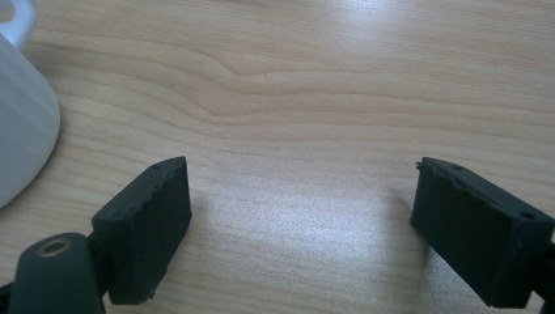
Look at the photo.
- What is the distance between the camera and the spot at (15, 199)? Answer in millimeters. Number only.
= 107
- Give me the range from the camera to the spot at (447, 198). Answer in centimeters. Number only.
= 7.4
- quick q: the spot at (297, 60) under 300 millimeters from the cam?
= Yes.
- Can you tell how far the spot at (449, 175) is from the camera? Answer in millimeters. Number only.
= 74
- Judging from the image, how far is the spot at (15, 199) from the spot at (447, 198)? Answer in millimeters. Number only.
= 148
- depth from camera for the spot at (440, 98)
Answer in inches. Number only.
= 5.1
